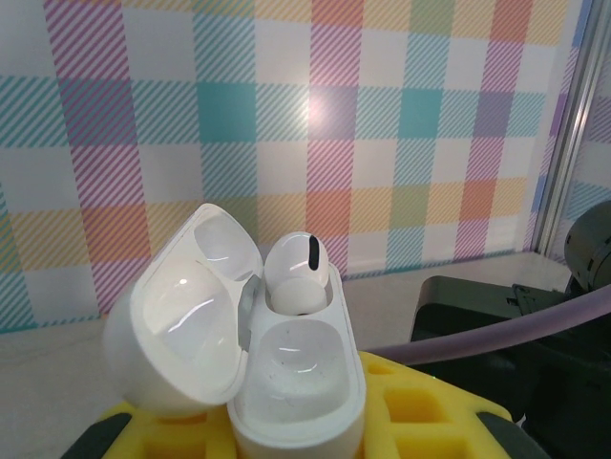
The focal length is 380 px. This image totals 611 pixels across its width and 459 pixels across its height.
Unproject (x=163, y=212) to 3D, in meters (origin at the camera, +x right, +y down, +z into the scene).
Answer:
(-0.212, -0.028, 0.581)

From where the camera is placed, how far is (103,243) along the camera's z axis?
564mm

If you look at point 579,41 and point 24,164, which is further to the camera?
point 579,41

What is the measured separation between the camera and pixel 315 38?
0.579 m

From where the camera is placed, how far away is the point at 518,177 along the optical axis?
0.825 metres

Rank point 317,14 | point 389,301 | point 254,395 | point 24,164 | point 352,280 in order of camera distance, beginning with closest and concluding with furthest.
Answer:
1. point 254,395
2. point 24,164
3. point 317,14
4. point 389,301
5. point 352,280

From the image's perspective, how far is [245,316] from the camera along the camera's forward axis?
7.4cm

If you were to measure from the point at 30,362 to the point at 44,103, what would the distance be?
1.101 feet

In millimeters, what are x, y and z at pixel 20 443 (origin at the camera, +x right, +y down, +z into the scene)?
(-275, 208, 366)

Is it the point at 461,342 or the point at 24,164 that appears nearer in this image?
the point at 461,342

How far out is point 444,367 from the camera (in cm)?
19.2

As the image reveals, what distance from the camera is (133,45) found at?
1.645 ft

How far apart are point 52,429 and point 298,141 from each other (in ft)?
1.622

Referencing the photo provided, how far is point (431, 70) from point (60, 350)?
733 mm

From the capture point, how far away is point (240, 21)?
1.762 feet

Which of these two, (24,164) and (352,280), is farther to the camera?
(352,280)

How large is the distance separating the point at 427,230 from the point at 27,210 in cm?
69.5

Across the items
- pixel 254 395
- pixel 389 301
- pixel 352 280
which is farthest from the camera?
pixel 352 280

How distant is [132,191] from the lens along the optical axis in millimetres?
557

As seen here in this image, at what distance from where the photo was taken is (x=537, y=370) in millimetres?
180

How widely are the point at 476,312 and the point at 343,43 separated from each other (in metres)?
0.532

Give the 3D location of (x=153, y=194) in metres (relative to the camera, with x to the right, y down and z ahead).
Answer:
(-0.223, -0.055, 0.568)

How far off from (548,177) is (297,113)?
629 millimetres
